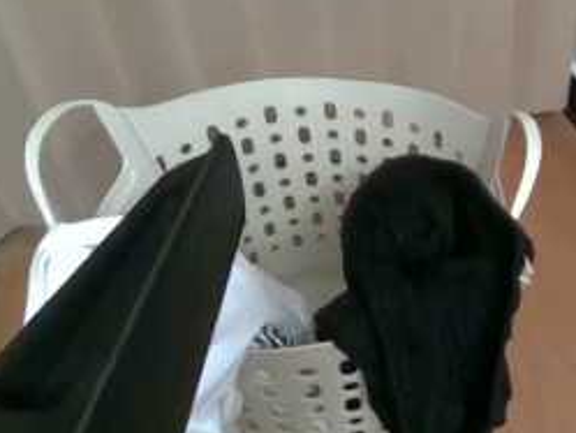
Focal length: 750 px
Question: I want to know how far the spot at pixel (253, 35) is from the camera. Roughly is fine.
Answer: 1.04 m

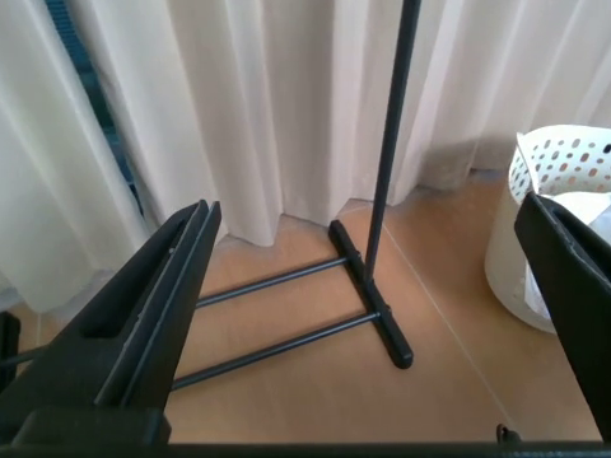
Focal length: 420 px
Question: I want to know how far the spot at pixel (355, 157) is from the camera. Roughly is fine.
Answer: 1.05 m

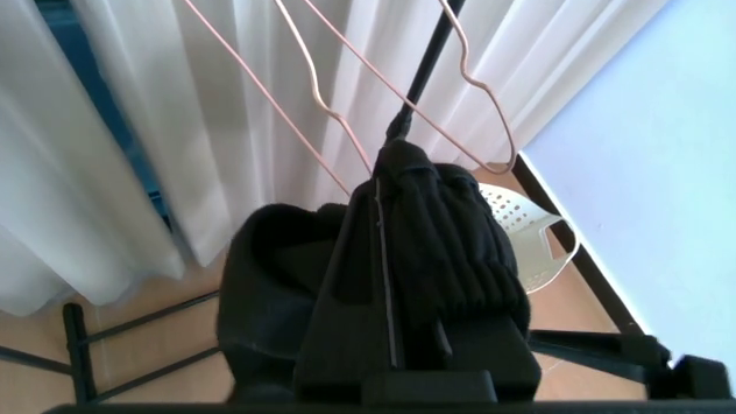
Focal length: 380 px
Question: I want to know how far the spot at pixel (486, 126) is from the camera. Roughly is fine.
Answer: 1.35 m

